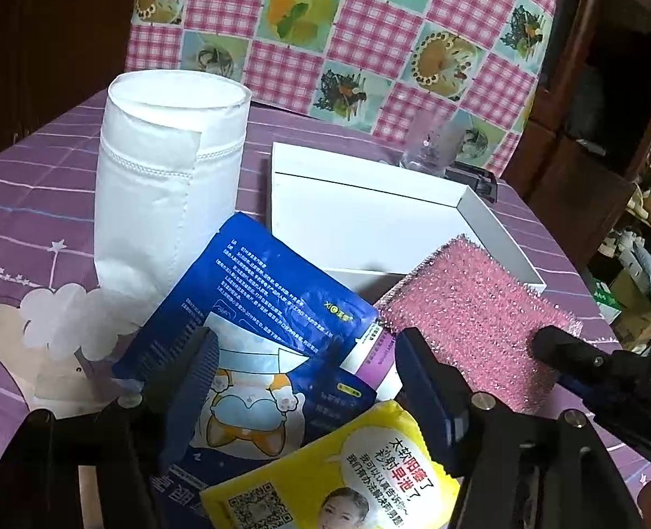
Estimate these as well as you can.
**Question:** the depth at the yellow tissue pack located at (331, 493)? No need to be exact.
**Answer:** 12 cm

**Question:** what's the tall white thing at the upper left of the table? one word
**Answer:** roll

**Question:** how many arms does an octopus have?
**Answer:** an octopus has eight arms.

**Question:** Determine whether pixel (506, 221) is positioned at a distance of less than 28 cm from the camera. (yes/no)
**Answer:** No

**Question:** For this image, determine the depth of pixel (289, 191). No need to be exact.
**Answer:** 36 cm

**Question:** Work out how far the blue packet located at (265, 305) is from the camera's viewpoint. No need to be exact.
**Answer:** 17 cm

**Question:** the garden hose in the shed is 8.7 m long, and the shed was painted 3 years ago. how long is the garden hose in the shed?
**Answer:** 8.7 m

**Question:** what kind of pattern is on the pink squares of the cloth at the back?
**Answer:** they have a pink and white checked gingham pattern.

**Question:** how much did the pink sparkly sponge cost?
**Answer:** can't tell from the photo

